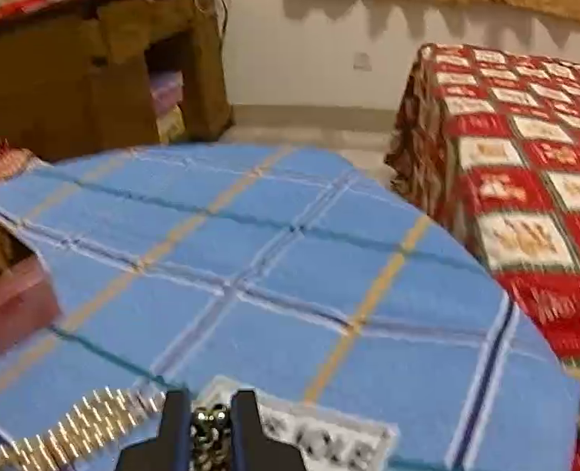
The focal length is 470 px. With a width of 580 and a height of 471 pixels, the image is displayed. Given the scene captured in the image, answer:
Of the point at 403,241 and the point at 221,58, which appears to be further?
the point at 221,58

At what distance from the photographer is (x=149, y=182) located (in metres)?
0.43

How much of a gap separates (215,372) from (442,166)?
1.946 feet

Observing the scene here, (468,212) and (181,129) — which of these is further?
(181,129)

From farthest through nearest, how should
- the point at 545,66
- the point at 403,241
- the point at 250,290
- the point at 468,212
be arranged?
1. the point at 545,66
2. the point at 468,212
3. the point at 403,241
4. the point at 250,290

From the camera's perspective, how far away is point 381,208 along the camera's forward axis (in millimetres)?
366

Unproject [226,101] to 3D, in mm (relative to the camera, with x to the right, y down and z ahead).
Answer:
(-300, -673, 2293)

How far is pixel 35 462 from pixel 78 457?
0.072 feet

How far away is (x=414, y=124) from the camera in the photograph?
132.9 centimetres

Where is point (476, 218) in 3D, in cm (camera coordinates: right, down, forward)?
(17.6, -1.8, 42.0)

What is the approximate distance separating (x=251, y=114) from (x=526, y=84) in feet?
5.58

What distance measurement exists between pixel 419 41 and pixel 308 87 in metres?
0.59

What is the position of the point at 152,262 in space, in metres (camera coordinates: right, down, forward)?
(-0.097, 0.018, 0.324)

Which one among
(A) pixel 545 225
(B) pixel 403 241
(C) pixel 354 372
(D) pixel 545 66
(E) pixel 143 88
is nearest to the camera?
(C) pixel 354 372

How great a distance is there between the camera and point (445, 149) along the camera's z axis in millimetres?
708

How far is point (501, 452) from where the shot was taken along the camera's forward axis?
0.17 metres

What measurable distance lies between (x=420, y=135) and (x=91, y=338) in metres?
1.04

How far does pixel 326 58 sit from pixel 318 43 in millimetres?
79

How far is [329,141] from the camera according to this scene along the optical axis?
2.18m

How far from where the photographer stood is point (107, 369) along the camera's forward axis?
0.789 ft

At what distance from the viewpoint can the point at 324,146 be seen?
212.7 centimetres

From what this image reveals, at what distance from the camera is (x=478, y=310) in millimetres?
252

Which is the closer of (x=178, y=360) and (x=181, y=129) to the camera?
(x=178, y=360)
